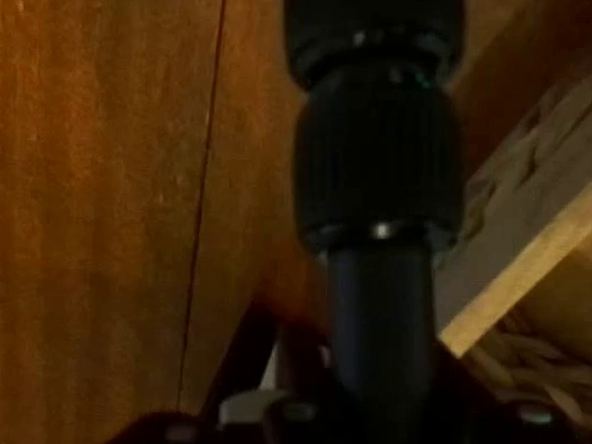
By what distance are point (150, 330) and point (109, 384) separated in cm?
5.2

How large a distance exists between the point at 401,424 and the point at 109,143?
298mm

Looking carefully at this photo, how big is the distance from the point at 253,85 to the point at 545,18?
123 mm

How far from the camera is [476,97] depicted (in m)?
0.365

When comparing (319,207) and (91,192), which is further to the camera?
(91,192)

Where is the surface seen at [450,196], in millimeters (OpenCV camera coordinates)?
(26, -4, 145)

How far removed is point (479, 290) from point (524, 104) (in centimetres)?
12.3

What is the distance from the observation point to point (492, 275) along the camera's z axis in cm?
26.6

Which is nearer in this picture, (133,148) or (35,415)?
(133,148)

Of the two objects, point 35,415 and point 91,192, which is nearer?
point 91,192

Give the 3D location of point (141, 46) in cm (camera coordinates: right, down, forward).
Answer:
(-7.1, -8.0, 38.0)

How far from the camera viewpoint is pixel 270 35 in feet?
1.206

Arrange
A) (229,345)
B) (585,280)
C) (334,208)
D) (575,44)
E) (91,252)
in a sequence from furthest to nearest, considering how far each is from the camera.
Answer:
(91,252) > (229,345) > (585,280) > (575,44) > (334,208)

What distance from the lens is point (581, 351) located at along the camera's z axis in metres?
0.395

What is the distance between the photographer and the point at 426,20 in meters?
0.147

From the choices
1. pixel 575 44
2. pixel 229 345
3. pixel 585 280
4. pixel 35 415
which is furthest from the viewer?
pixel 35 415

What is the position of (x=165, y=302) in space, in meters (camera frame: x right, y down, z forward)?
(-0.071, 0.044, 0.440)

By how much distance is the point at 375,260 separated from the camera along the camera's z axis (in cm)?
14.2

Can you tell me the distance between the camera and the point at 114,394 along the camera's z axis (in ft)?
1.557

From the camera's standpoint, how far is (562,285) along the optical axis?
382mm

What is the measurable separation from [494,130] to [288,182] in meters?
0.095

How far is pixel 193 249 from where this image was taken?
0.423 m
